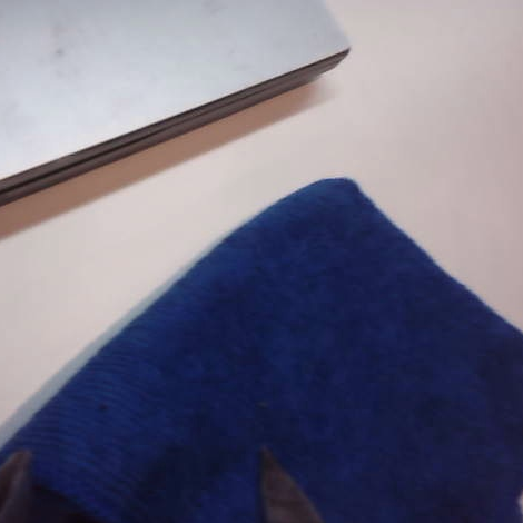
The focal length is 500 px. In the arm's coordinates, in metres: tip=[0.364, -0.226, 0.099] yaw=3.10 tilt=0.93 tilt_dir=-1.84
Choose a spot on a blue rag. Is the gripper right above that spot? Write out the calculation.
Blue rag: pixel (318, 342)
Going straight down, the gripper lands at: (115, 470)
Gap right in the picture ≈ 0.070 m
Gap up in the picture ≈ 0.043 m
Picture right, in the arm's axes = (cos(yaw), sin(yaw)) = (cos(3.10), sin(3.10)) = (-0.999, 0.042)
Picture up, in the arm's axes = (-sin(yaw), cos(yaw)) = (-0.042, -0.999)
Move = gap right × picture right + gap up × picture up = 0.070 × (-0.999, 0.042) + 0.043 × (-0.042, -0.999) = (-0.072, -0.040) m
Goal = tip + move = (0.364, -0.226) + (-0.072, -0.040) = (0.292, -0.266) m
Length of the move = √((-0.072)² + (-0.040)²) = 0.082 m
Lined up (within 0.02 m)? 0.082 ≥ 0.02, so no
